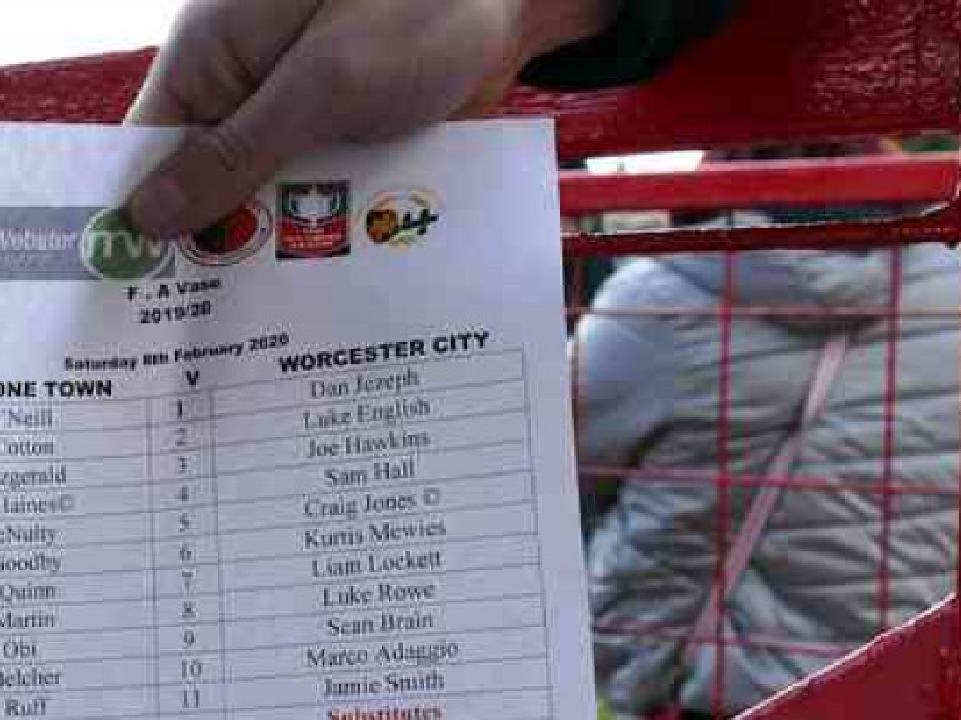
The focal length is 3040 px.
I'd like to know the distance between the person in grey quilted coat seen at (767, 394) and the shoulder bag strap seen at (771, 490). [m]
0.14 meters
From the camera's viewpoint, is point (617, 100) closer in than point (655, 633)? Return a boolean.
true
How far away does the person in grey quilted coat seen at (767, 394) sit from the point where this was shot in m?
4.03 meters
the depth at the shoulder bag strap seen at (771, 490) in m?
4.09 meters
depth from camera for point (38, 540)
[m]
1.97 meters
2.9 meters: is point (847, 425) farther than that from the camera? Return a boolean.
true
